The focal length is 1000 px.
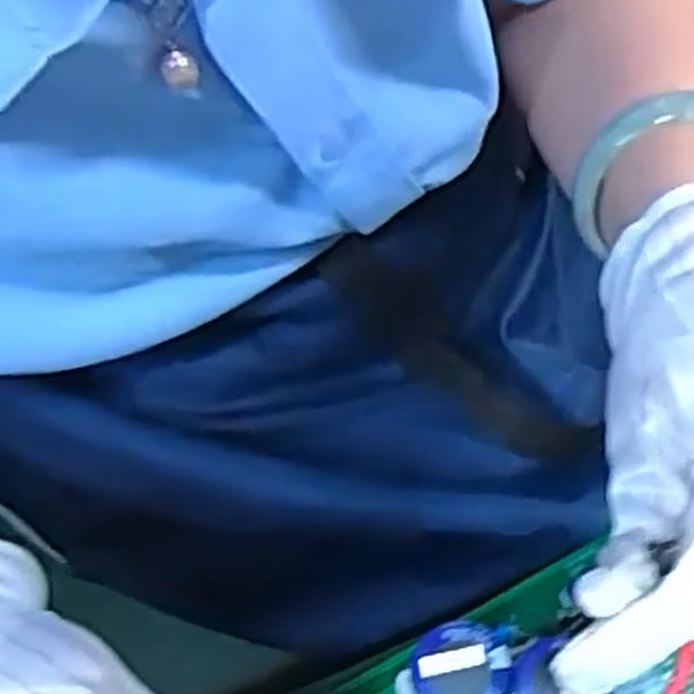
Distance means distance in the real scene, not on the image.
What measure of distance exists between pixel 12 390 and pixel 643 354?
278 millimetres

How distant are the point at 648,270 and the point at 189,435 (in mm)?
233

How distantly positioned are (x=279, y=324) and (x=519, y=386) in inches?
4.46

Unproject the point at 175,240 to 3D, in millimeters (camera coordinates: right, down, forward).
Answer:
(-55, -33, 356)

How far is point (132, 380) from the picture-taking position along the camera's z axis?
45.6 centimetres

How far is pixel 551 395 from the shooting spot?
18.36 inches

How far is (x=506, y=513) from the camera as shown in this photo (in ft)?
1.37

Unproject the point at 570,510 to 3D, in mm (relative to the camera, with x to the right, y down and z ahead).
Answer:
(94, 68, 407)

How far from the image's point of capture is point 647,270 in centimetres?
30.1

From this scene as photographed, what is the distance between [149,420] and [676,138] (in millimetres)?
251

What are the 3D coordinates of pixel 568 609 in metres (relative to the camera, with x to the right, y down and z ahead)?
(0.077, 0.092, 0.336)

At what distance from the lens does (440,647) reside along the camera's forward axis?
0.28m

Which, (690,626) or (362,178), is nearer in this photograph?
(690,626)

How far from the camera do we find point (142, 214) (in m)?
0.34

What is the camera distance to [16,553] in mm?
335

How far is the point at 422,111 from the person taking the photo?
1.197 ft

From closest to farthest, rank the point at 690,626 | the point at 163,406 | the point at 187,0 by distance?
the point at 690,626
the point at 187,0
the point at 163,406

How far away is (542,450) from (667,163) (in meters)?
0.16

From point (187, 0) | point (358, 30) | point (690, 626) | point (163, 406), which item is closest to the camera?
point (690, 626)

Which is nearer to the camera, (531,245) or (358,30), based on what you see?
(358,30)

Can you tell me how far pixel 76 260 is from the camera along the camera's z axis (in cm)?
34.0
